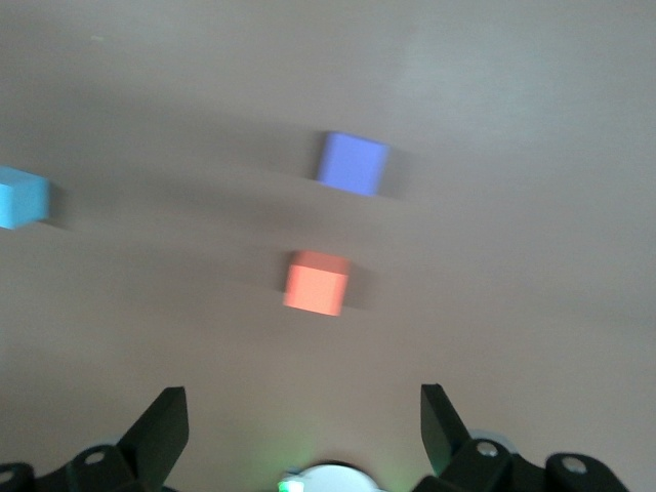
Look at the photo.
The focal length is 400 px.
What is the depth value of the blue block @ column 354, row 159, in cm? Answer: approx. 44.5 cm
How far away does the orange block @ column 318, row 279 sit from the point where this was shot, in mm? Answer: approx. 502 mm
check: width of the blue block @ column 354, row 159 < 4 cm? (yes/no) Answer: no
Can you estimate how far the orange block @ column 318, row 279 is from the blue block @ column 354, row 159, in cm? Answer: approx. 15.6 cm
